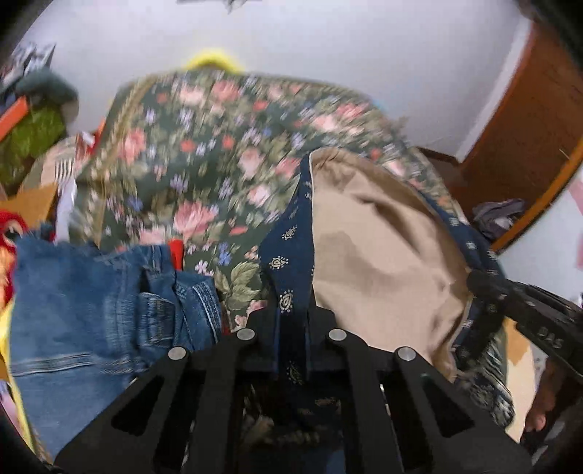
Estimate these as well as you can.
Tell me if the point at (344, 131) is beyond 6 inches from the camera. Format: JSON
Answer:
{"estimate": true}
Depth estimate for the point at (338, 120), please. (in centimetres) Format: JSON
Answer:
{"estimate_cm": 39.7}
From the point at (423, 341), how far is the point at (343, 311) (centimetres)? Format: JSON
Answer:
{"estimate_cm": 6.5}
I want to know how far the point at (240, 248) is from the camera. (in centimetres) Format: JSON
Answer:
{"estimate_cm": 24.0}
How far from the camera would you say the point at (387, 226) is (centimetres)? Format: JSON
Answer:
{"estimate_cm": 18.3}
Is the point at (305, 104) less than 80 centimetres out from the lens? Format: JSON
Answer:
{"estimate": true}
